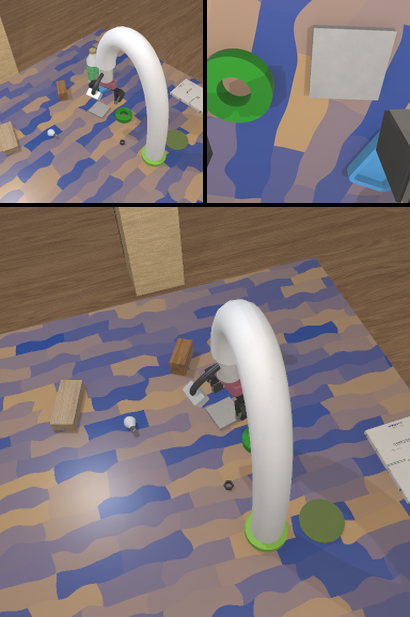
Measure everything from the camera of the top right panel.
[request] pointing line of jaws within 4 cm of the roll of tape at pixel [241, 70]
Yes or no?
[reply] no
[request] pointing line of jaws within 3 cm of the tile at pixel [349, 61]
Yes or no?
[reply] no
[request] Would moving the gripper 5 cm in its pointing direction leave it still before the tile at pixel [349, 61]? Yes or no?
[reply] yes
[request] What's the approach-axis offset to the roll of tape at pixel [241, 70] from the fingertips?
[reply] approx. 10.3 cm
